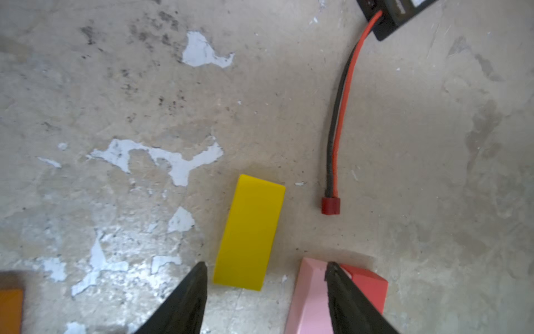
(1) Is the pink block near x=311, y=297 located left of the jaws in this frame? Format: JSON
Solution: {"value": false}
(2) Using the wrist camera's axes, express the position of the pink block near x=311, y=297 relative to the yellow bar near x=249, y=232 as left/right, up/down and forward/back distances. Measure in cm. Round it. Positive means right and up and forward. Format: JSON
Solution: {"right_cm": 4, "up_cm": -4, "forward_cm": 1}
